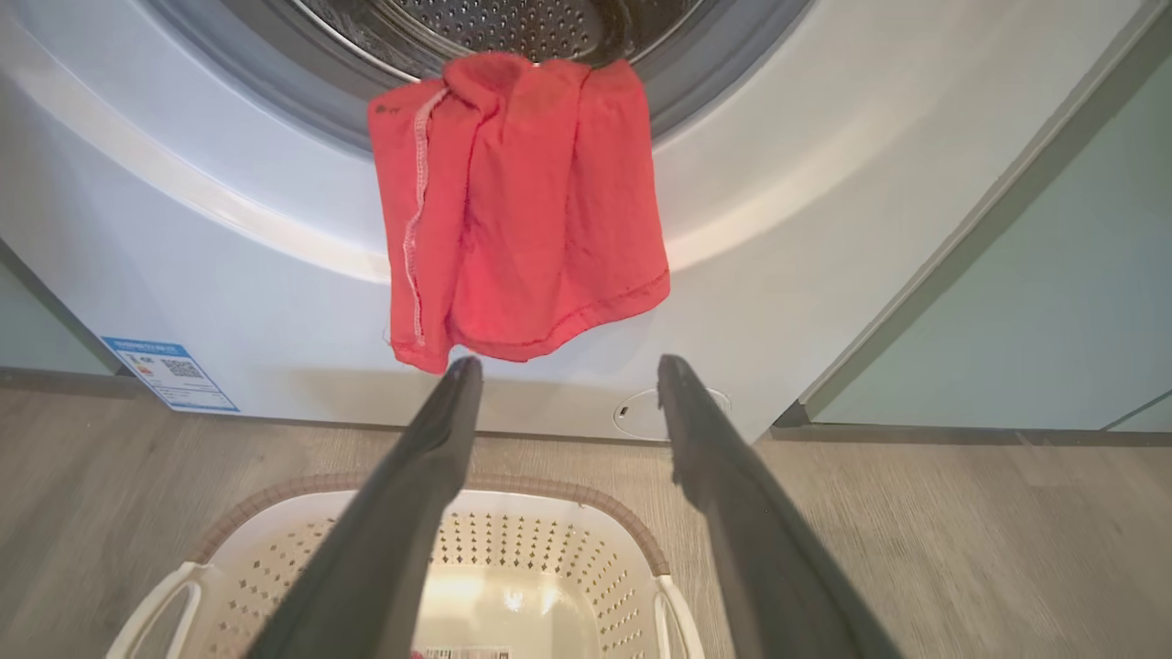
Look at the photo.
Operator: Sharing only one half of the picture, right or left, which half would mostly leave out the washing machine near (823, 230)?
Robot: Left
Operator: Which side edge, right or left, could the washing machine near (823, 230) reach with the shorter sideways trip?
Robot: Right
